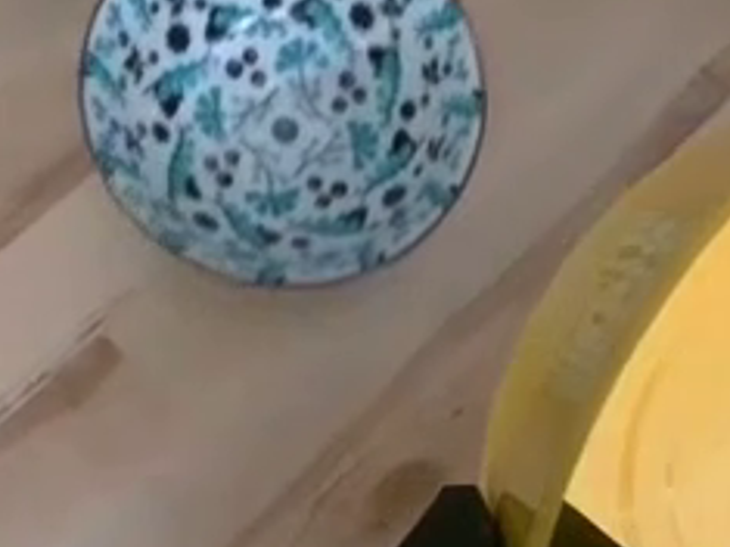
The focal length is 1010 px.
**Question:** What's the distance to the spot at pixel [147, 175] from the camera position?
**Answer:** 327 millimetres.

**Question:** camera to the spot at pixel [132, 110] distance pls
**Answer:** 333 millimetres.

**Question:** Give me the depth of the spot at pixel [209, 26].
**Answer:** 353 millimetres.

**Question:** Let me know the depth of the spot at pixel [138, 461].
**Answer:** 348 millimetres.

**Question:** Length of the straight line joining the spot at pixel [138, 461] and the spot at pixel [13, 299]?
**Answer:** 71 millimetres.

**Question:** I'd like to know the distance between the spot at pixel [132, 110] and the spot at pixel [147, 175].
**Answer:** 23 millimetres.

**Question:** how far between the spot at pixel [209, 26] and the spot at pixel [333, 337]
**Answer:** 115 millimetres.

